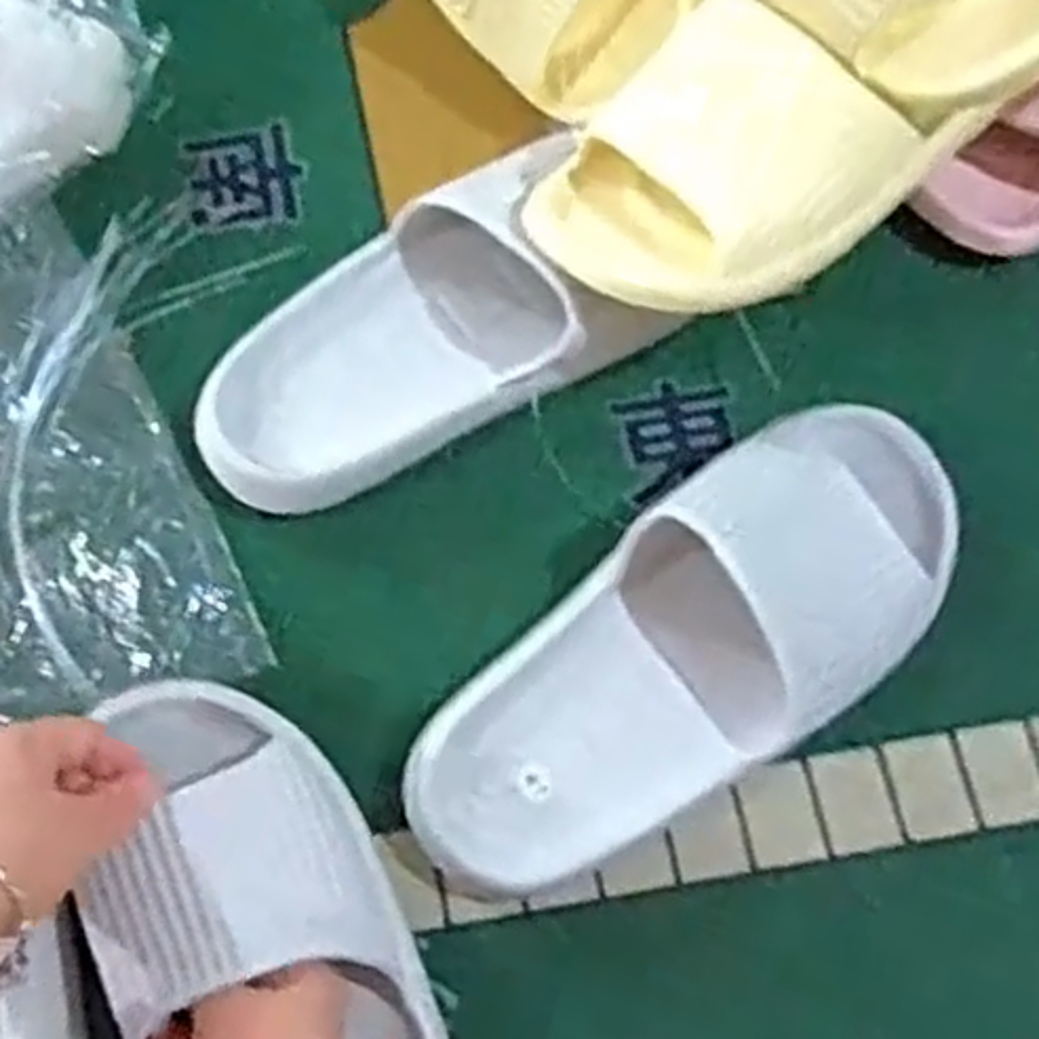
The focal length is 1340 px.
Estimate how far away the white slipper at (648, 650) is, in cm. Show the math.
Opposite edges: (430, 860), (939, 457)
Physical size parallel to the image plane ≈ 25.8 cm
Size in the image = √((939 − 430)² + (860 − 457)²) = 649 px
Depth = focal length × physical size ÷ size in the image = 1340 × 25.8 ÷ 649 = 53.3 cm
